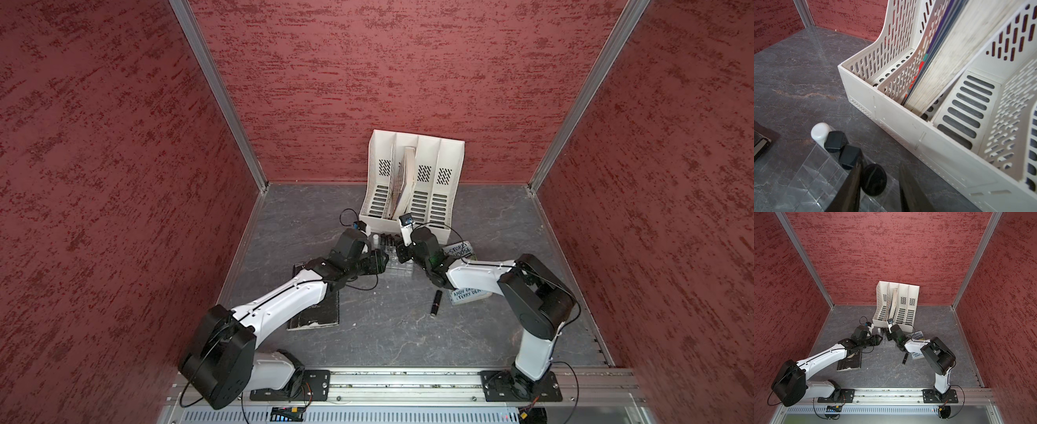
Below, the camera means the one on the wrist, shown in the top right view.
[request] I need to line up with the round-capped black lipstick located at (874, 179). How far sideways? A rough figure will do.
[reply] That's 4 millimetres to the left.
